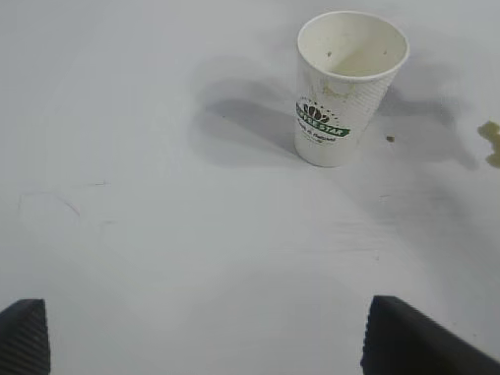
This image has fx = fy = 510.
how wide is the cup, more than 7 inches?
=> no
What distance is the cup from the camera at?
=> 15.3 inches
From end to end, how long is the cup?
=> 5.1 inches
